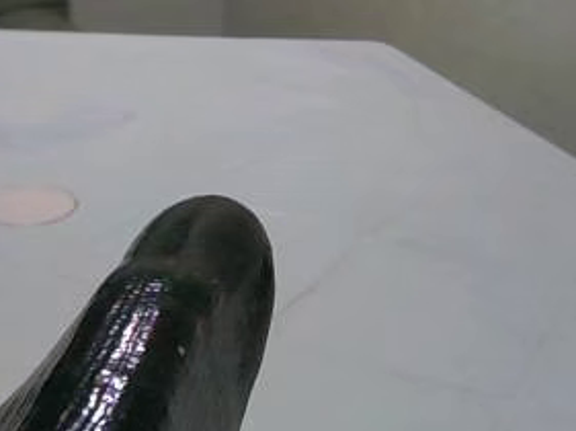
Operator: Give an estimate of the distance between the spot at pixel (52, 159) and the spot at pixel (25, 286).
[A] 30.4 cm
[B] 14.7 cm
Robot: B
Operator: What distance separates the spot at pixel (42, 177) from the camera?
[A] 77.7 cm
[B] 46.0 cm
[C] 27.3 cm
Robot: B
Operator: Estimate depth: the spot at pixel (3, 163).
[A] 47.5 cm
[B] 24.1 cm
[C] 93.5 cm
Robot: A
